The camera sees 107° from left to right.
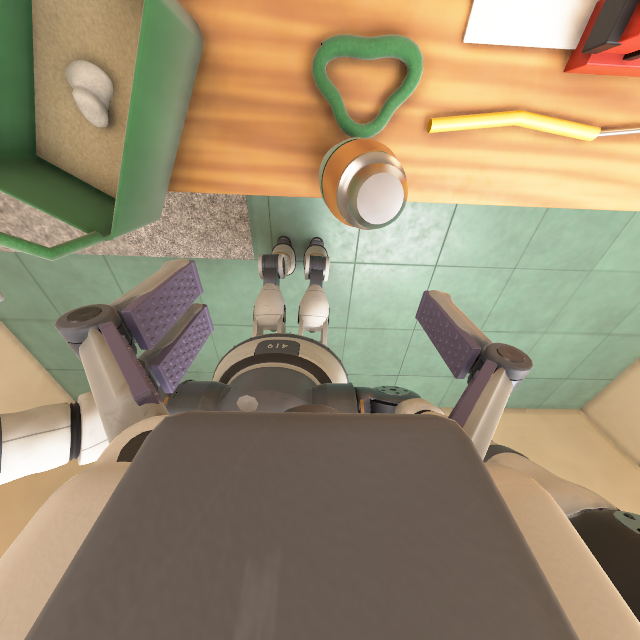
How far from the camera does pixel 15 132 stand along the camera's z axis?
0.348m

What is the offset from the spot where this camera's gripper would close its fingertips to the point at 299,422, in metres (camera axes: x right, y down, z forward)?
(0.002, 0.021, -0.110)

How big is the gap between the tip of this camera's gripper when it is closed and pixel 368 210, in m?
0.092

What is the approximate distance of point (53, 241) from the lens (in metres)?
1.189

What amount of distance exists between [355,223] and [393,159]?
2.11 inches

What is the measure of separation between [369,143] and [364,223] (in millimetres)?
85

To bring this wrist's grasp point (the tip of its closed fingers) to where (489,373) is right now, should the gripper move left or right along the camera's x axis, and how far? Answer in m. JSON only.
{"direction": "right", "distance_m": 0.061}

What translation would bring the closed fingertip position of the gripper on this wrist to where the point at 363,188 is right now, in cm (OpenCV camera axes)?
(3.5, -8.3, 3.4)

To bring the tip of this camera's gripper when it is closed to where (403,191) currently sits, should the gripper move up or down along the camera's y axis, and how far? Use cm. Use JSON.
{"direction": "up", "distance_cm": 8.2}

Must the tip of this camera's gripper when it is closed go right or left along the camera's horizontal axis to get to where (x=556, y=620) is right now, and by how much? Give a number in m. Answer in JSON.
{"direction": "right", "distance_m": 0.017}

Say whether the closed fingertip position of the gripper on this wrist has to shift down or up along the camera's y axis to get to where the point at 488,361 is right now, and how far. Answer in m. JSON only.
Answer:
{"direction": "down", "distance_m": 0.026}

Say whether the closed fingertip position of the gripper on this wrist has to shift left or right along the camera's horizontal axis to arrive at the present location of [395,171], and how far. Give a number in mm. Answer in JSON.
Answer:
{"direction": "right", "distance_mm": 56}

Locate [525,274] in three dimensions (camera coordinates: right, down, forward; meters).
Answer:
(1.175, -0.260, 1.333)

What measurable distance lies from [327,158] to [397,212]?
0.140 metres

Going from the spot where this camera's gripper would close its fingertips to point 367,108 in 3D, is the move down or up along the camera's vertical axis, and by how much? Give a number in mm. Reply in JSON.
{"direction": "up", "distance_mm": 319}

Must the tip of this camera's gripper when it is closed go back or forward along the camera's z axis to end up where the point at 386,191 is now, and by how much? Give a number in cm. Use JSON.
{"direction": "forward", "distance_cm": 3.6}

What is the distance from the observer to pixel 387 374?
5.926 ft

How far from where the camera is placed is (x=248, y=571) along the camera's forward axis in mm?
14

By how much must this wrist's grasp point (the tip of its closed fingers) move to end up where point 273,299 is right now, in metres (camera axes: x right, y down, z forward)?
(-0.151, -0.057, 0.644)

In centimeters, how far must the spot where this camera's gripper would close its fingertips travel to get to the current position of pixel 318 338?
146.4
